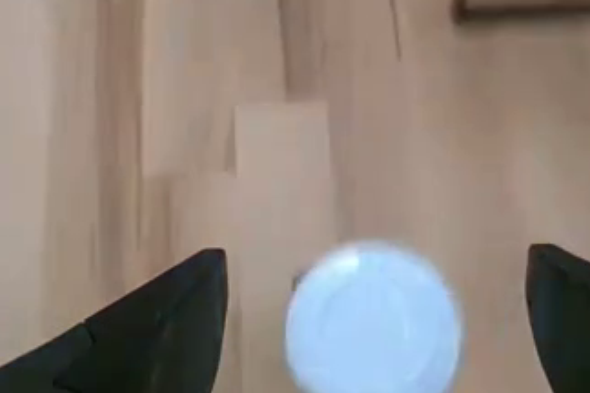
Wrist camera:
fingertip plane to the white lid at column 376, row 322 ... 3.2cm
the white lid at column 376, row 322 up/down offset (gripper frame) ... down 3.3cm
